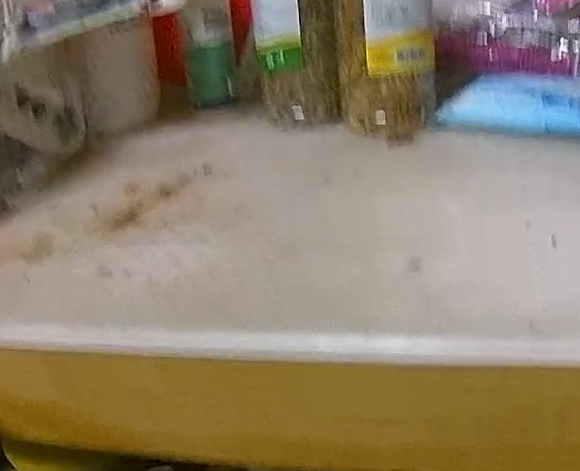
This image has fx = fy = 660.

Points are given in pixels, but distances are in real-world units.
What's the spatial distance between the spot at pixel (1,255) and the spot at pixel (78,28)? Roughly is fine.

17 cm

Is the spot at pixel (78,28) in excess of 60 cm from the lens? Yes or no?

No.

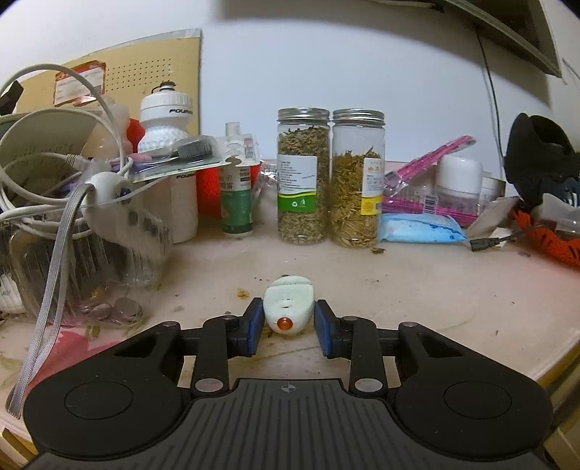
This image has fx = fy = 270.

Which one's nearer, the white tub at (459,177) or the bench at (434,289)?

The bench sits closer.

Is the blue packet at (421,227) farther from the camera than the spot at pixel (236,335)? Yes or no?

Yes.

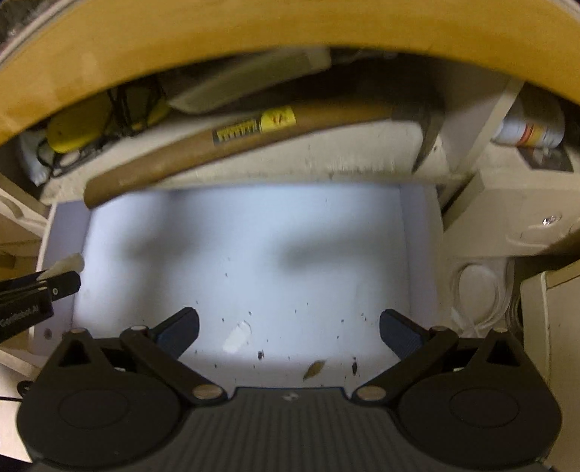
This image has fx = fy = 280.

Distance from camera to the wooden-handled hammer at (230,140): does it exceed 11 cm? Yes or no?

Yes.

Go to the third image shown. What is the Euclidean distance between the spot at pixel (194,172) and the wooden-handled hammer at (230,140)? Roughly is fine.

I'd say 4 cm.

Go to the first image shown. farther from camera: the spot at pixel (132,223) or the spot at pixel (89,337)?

I'd go with the spot at pixel (132,223).

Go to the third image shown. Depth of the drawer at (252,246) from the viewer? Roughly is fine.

30 cm.

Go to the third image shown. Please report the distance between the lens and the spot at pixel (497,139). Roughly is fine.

I'd estimate 20 cm.

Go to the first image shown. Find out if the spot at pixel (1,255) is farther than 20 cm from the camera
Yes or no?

Yes.

